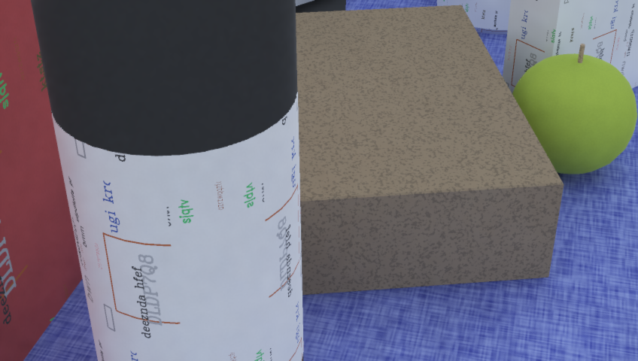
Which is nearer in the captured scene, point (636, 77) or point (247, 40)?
point (247, 40)

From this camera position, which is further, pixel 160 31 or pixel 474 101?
pixel 474 101

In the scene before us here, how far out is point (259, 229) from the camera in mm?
292

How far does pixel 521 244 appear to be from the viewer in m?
0.44

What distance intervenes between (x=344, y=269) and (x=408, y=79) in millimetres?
122

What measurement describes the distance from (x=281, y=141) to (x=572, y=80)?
25.6 centimetres

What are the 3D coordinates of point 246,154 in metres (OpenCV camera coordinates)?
(-0.021, -0.007, 0.274)

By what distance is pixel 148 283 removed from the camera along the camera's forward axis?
11.45 inches

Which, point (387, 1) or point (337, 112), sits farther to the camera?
point (387, 1)

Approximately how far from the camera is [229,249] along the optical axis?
28.8 centimetres

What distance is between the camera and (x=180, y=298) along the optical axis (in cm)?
29.3

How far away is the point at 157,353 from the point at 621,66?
0.39 metres

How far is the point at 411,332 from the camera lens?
16.64 inches

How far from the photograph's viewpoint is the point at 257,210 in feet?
0.94

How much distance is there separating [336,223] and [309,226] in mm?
12

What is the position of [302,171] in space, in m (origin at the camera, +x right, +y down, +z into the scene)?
(-0.007, -0.004, 0.430)

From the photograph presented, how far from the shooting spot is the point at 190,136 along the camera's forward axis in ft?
0.86
